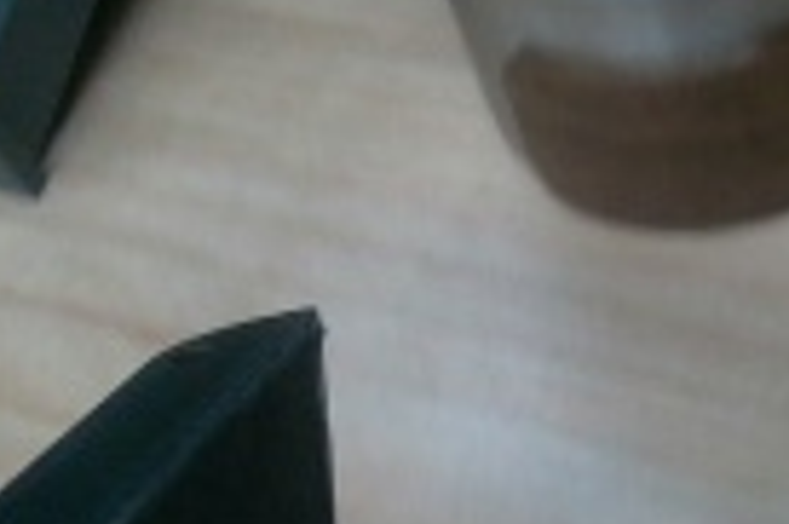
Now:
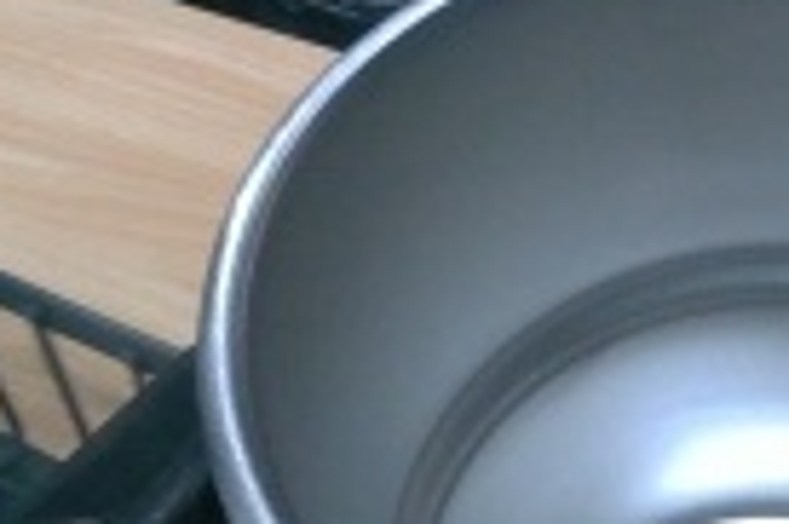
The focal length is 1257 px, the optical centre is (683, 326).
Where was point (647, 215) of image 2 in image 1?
out of view
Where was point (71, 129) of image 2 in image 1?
out of view
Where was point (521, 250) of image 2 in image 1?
out of view
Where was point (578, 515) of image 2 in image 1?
out of view
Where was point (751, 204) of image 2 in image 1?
out of view
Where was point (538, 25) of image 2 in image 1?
out of view
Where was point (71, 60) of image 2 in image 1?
out of view
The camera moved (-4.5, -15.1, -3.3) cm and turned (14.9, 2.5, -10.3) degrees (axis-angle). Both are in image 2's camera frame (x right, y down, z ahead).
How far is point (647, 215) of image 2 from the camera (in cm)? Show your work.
In image 1: out of view, so can't triangulate
Depth by eye ≈ 11.1 cm
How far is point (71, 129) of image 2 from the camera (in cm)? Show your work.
In image 1: out of view, so can't triangulate
Depth by eye ≈ 47.5 cm
